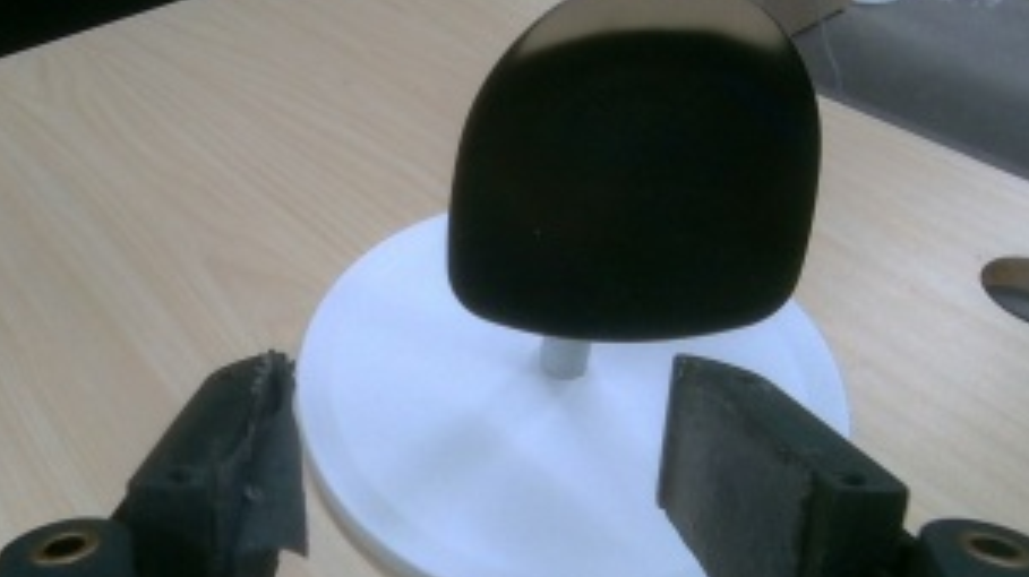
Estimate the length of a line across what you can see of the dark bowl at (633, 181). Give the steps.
True size ≈ 7.3 cm
Edge pixels: (460, 145), (820, 145)
Apparent size = 820 - 460 = 360 px
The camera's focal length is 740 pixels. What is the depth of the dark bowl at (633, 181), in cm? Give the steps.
Depth = focal length × true size / apparent size = 740 × 7.3 / 360 = 15.0 cm
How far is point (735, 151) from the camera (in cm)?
14.6
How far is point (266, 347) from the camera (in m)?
0.312
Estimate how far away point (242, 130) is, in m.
0.423
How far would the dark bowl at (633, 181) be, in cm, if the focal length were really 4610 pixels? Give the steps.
Depth = focal length × true size / apparent size = 4610 × 7.3 / 360 = 93.5 cm
